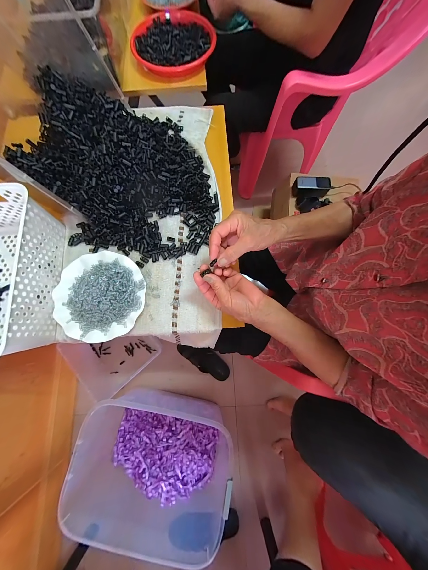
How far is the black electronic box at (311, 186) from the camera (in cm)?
73.6
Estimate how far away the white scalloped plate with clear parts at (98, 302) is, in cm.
37.7
